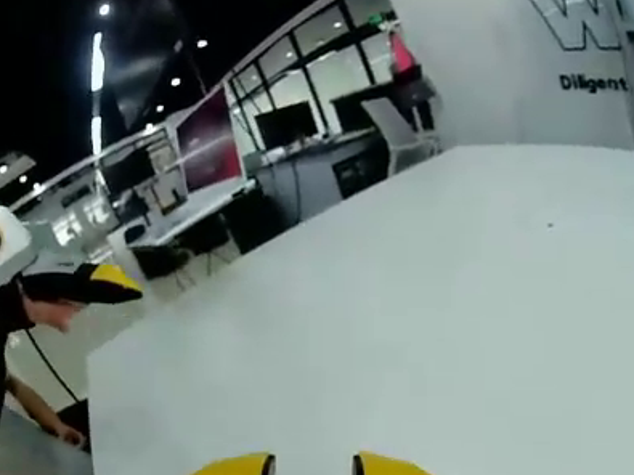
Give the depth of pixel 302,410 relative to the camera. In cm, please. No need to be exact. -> Roughly 24 cm from the viewpoint.
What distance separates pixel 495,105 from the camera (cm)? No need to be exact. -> About 185 cm.
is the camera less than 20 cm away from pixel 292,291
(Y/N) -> N
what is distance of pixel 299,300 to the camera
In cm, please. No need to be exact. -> It's 41 cm away.
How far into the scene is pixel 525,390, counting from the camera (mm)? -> Its depth is about 183 mm.
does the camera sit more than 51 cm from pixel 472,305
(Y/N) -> N
